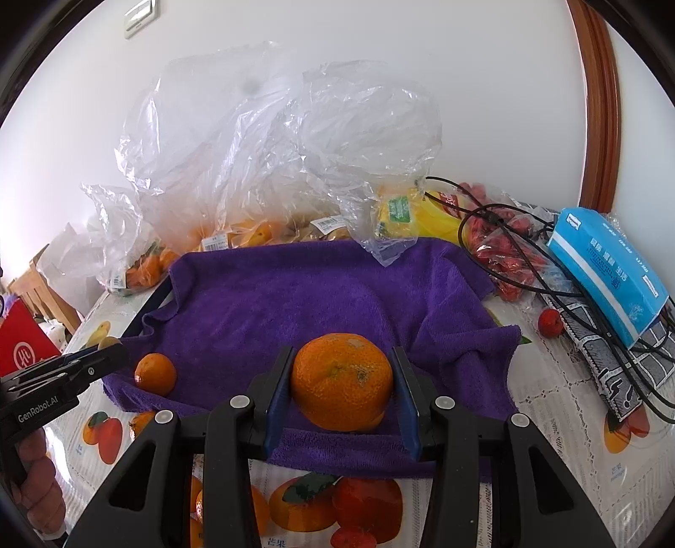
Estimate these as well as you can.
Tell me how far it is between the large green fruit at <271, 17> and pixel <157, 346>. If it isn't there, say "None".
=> None
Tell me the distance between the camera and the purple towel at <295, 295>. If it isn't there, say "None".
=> 268 mm or so.
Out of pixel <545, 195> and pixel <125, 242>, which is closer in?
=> Looks like pixel <125, 242>.
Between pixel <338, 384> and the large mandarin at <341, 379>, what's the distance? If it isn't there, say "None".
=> 2 mm
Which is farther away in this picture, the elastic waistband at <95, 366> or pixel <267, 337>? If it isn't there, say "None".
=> None
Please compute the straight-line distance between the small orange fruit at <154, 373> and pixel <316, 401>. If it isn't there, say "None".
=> My estimate is 169 mm.
